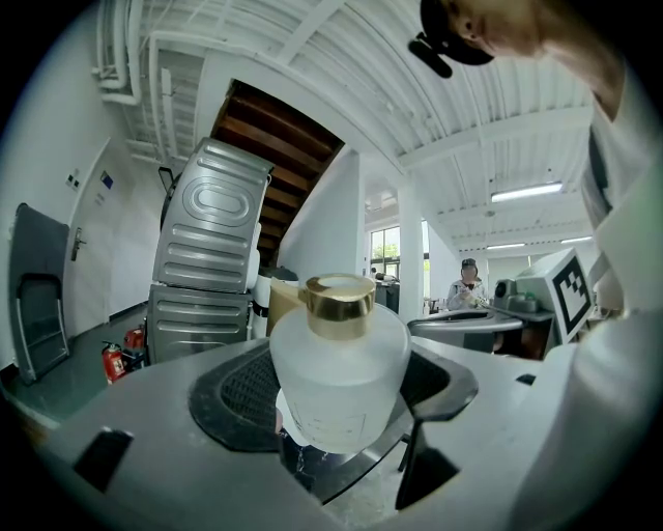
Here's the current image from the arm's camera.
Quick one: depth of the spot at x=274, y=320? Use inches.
35.9 inches
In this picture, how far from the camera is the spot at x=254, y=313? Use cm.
135.2 centimetres
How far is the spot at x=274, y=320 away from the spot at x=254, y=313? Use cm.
59.2 centimetres
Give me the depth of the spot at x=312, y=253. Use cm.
177.6 centimetres
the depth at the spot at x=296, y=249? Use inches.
82.6 inches
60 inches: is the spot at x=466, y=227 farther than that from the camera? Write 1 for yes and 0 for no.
1
